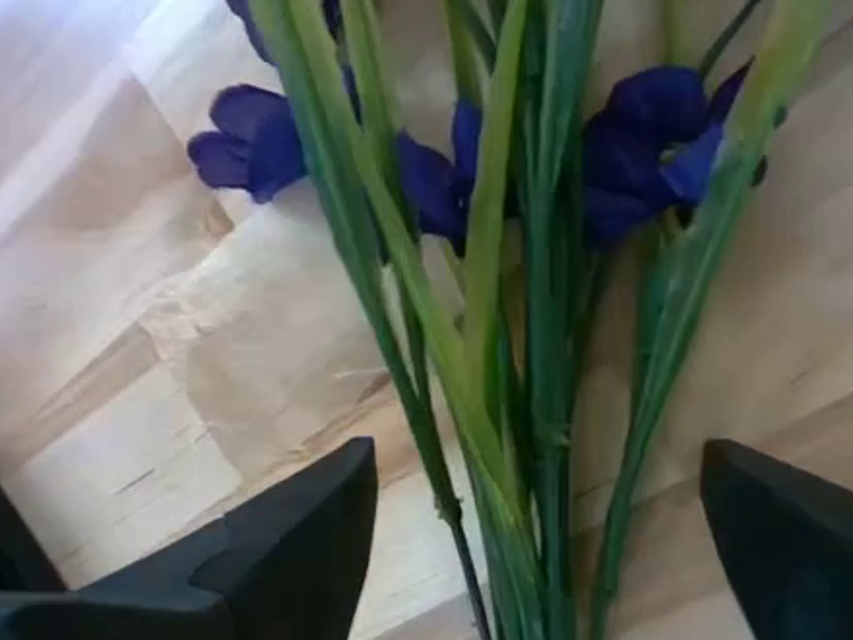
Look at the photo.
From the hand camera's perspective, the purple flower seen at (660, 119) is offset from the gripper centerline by 0.06m up.
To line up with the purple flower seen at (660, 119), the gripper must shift right.
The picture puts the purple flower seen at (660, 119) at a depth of 0.09m.
